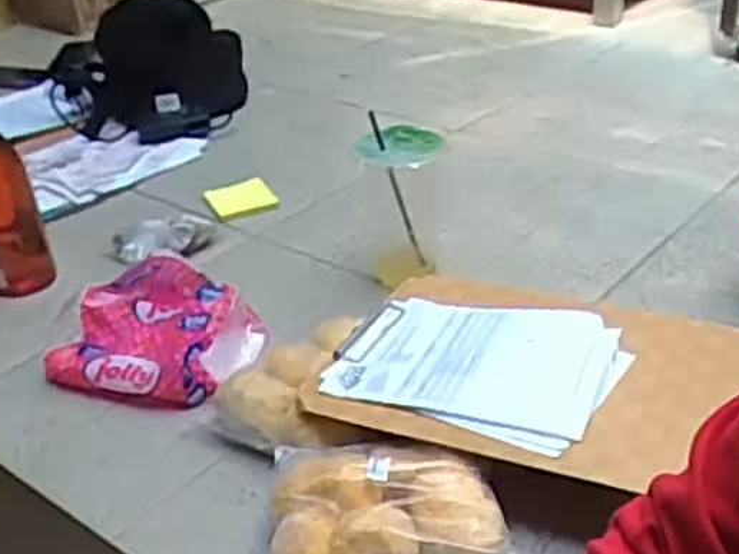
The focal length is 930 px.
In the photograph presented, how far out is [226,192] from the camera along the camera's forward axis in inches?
46.11

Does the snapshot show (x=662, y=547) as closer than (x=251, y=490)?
Yes

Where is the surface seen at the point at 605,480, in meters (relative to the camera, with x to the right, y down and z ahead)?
(0.158, 0.137, 0.611)

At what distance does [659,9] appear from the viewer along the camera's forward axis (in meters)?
1.864

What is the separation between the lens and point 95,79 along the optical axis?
1.420m

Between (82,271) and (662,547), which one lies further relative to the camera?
(82,271)

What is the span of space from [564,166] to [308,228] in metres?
0.405

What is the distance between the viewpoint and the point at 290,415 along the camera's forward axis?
0.731 metres

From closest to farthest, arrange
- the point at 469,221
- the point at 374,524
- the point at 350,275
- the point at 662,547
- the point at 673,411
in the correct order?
the point at 662,547, the point at 374,524, the point at 673,411, the point at 350,275, the point at 469,221

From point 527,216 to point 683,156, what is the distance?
272 mm

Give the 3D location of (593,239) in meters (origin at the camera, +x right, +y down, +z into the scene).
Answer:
(0.260, -0.043, 1.066)

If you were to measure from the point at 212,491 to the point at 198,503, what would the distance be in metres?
0.015

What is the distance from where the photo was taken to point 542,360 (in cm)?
73.0

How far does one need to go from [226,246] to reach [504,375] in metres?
0.467

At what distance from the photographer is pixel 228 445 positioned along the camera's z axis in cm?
76.6

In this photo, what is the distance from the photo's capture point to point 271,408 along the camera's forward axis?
0.752 meters

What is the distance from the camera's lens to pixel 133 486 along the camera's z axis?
74.4cm

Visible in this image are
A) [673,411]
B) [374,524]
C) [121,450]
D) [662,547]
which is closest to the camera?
[662,547]

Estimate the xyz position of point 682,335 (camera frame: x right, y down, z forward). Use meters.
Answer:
(0.263, 0.049, 0.764)

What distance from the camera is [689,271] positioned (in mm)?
994

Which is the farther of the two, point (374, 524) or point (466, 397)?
point (466, 397)

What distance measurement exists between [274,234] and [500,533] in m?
0.557

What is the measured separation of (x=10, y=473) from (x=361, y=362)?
1.007 feet
